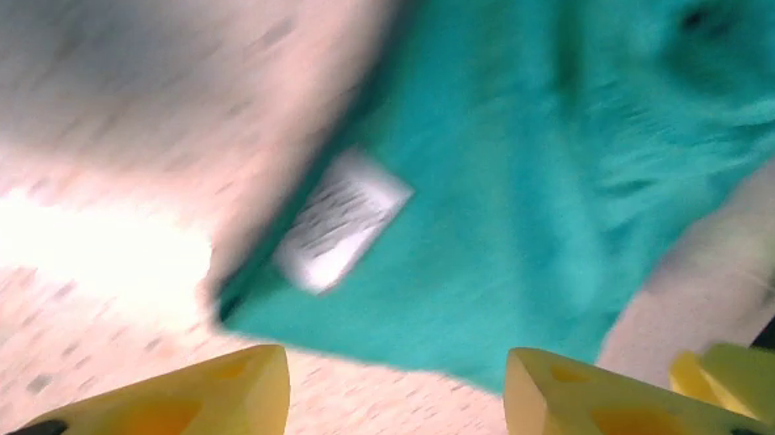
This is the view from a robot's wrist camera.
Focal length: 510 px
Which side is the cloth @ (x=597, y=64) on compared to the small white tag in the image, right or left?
right

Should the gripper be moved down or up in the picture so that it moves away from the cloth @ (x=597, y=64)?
down

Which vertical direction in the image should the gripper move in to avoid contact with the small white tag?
down

